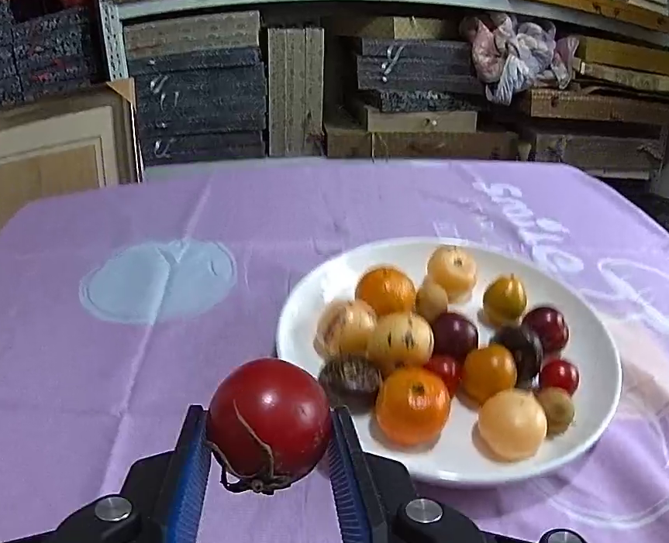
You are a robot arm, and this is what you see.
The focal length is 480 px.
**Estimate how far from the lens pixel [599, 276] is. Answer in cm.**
The camera is 46.7 cm from pixel [599, 276].

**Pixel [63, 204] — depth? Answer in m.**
About 0.629 m from the camera.

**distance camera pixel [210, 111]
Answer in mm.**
About 1315 mm.

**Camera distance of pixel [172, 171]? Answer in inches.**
I'd say 54.2 in.

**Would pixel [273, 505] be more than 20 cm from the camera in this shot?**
yes

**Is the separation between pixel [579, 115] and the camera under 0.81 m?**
no

